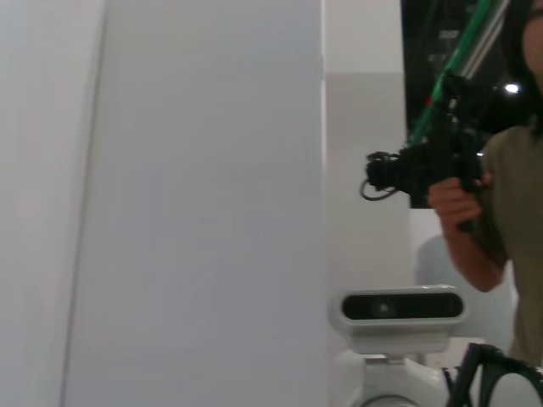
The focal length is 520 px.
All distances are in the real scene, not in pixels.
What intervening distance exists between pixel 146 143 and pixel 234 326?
31.3 cm

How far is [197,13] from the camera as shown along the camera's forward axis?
2.889 feet

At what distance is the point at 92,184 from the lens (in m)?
0.791

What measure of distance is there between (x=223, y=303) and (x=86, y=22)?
48.4 centimetres

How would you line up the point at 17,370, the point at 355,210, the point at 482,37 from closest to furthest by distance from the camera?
the point at 17,370, the point at 355,210, the point at 482,37

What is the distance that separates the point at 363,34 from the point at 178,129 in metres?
1.474

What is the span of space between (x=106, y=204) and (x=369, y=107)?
1.431m

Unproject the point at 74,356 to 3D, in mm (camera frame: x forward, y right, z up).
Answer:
(725, -266, -210)

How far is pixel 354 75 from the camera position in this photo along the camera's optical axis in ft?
6.675

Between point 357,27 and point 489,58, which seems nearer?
point 357,27

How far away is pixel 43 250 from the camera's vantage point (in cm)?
66.9

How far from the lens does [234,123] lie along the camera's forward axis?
824mm

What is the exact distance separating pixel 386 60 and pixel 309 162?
1.400m

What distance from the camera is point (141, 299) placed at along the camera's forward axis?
0.747 m

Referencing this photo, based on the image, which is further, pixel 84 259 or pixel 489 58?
pixel 489 58

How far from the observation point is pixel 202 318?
741 mm

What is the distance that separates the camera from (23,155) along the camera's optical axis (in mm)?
628

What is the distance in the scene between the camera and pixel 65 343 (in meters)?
0.723

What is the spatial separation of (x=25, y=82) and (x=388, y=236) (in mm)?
1485

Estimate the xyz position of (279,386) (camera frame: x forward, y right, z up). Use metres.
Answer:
(0.712, 0.019, -0.247)

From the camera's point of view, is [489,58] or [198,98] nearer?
[198,98]

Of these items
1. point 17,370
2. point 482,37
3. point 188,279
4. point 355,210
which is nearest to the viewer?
point 17,370

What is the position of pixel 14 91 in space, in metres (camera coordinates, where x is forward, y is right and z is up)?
(0.614, -0.295, 0.135)
